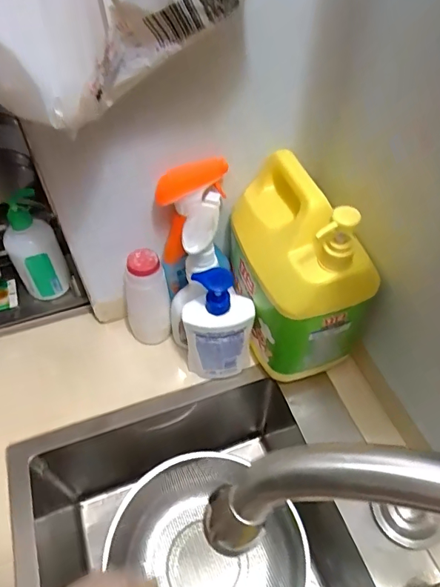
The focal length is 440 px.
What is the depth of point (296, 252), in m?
0.511
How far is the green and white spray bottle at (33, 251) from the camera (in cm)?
67.7
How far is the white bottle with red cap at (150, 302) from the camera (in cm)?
63.7
